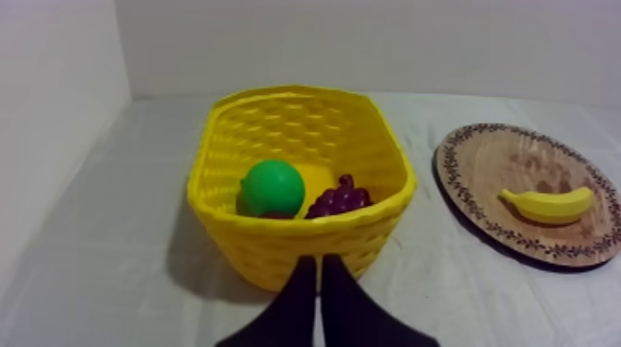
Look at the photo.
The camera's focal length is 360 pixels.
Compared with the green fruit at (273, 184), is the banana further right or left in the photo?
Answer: Right.
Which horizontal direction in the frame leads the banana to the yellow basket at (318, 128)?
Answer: Left.
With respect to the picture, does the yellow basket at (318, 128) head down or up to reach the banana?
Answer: Down.
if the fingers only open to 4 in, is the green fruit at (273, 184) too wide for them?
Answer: No.
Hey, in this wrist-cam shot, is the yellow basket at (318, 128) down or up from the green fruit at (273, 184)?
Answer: Up.
